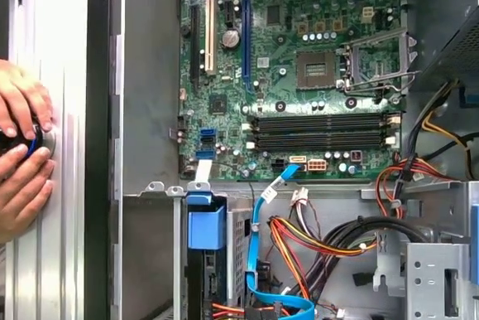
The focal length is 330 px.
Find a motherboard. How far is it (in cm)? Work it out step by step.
Pixel: (295, 78)
Opposite edges: (180, 87), (404, 87)
Apparent size = 404 - 180 = 224 px
Real size: about 24.4 cm
Distance = focal length * real size / apparent size = 330 * 24.4 / 224 = 35.9 cm
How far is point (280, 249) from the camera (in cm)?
30.5
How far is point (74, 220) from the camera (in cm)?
44.0
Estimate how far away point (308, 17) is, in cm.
35.7
